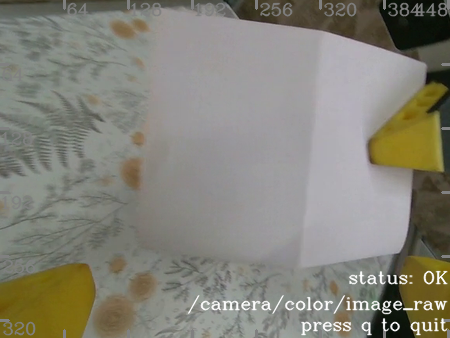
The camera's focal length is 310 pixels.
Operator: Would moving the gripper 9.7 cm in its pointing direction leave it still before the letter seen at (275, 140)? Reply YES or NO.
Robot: NO
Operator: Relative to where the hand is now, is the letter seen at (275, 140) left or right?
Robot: right
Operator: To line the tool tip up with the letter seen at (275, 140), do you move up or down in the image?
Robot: up
